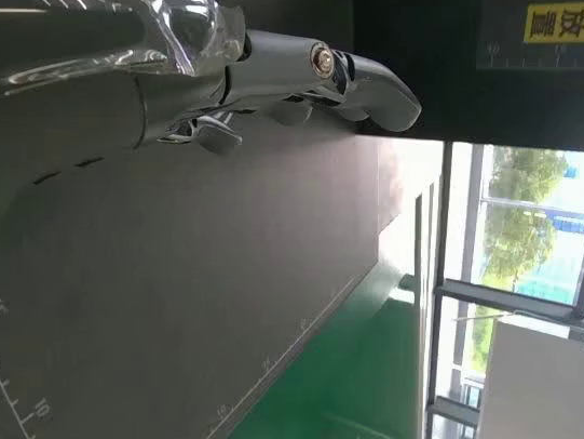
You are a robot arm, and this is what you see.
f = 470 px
Question: Does the point at 478,0 or the point at 572,397 sit farther from the camera?
Answer: point at 572,397

Question: Need depth of the point at 575,364 from the camera. [cm] Number only.
Answer: 216.9

Question: Estimate the camera's range to the point at 461,21. [cm] Number only.
Answer: 32.0

Question: Tell me the distance from the viewpoint to the point at 489,101. [cm] Number only.
Answer: 32.9

Question: Is the camera closer to the point at 447,92 than to the point at 570,349?
Answer: Yes.

Question: Kindly provide the distance between the point at 489,101 and the point at 575,364. [cm] Number only.
Answer: 233.3

